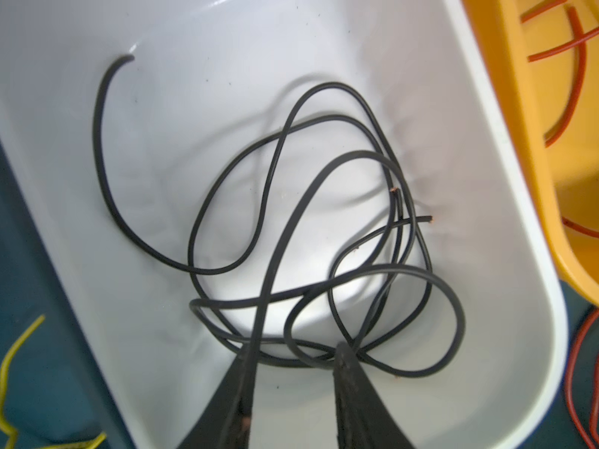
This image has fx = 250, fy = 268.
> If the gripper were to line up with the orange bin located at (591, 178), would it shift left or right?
Right.
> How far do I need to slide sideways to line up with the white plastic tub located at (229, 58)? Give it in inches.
Left 1.4 inches.
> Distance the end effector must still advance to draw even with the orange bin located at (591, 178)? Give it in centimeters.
8.7 centimeters.
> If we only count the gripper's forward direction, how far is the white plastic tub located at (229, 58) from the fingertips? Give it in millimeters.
107 millimeters.
